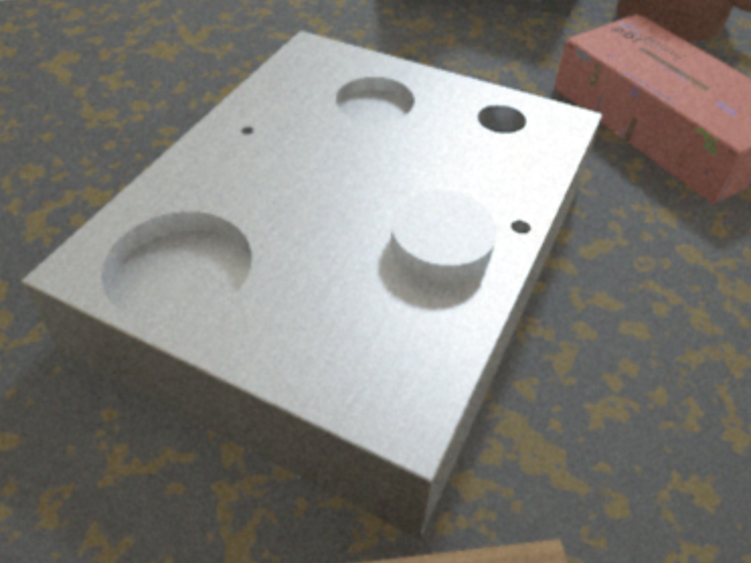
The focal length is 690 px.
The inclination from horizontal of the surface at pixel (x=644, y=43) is 0 deg.
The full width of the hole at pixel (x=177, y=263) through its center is 0.053 meters.
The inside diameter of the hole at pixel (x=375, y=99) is 0.037 meters.
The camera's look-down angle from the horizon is 50 deg.
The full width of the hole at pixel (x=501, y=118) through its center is 0.023 meters.
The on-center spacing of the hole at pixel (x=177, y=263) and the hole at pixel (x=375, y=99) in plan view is 0.125 meters.
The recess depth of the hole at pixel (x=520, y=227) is 0.007 meters.
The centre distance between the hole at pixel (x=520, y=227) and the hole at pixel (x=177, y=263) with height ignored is 0.128 meters.
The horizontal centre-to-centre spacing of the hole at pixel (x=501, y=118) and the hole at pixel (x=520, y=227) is 0.068 meters.
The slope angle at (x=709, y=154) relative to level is 90 deg.
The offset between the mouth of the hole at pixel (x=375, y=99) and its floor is 0.008 meters.
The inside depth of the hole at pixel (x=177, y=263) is 0.011 meters.
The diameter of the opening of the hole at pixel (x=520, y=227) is 0.009 meters.
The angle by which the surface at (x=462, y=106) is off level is 0 deg.
